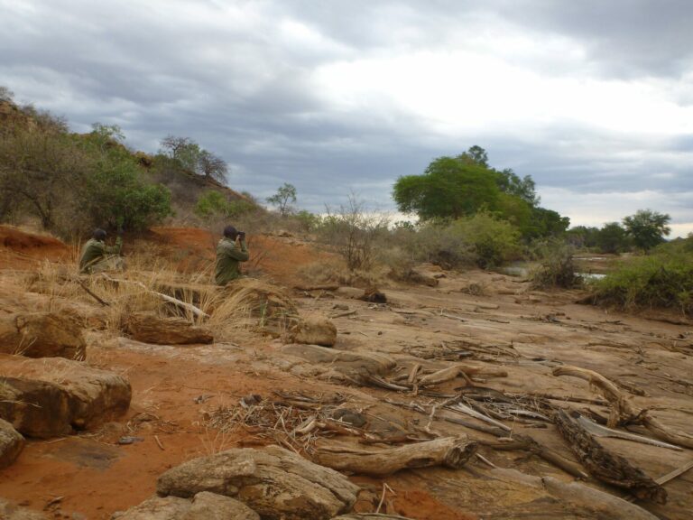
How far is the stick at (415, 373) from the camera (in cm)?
535.0
